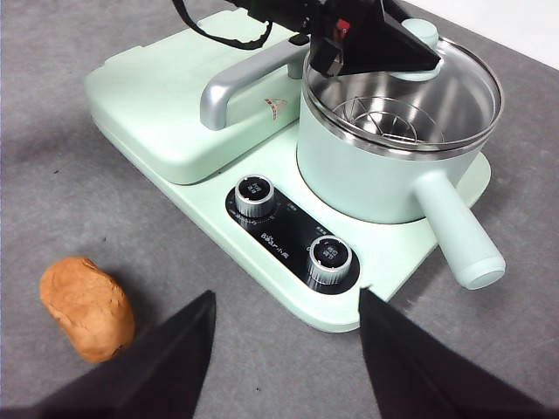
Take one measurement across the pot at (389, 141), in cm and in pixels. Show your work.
Actual size ≈ 14.1 cm
Edges: (299, 165), (470, 163)
Size in the image = √((470 - 299)² + (165 - 163)²) = 171 px
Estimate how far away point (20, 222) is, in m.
0.39
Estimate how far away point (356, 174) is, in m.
0.30
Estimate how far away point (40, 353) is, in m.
0.31
